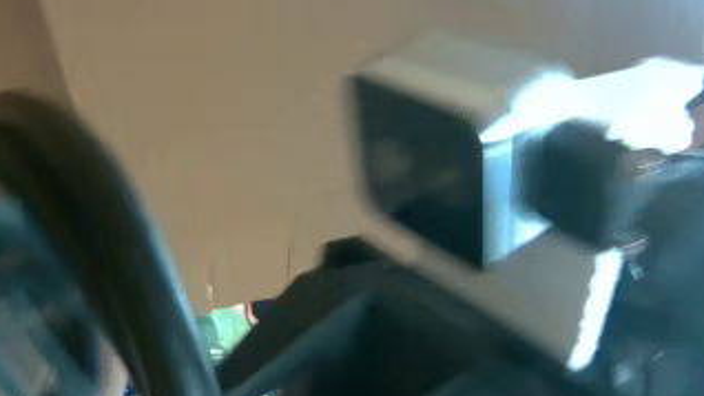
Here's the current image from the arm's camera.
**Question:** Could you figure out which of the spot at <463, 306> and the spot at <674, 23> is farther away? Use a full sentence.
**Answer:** Depth comparison of the spot at <463, 306> and the spot at <674, 23>: the farther is the spot at <674, 23>.

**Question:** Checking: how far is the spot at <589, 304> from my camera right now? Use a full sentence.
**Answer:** The estimated depth of the spot at <589, 304> from the camera is 0.161 m.

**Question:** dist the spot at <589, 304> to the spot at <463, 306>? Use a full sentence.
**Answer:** The estimated distance from the spot at <463, 306> to the spot at <589, 304> is 0.035 m.

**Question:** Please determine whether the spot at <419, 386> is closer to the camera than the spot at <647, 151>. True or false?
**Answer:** False.

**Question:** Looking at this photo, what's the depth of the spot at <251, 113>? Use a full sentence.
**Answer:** Relative to the camera, the spot at <251, 113> sits at a depth of 0.918 m.

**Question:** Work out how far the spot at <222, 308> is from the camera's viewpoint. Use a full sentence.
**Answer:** Looking through the camera, the spot at <222, 308> is about 1.010 m away.

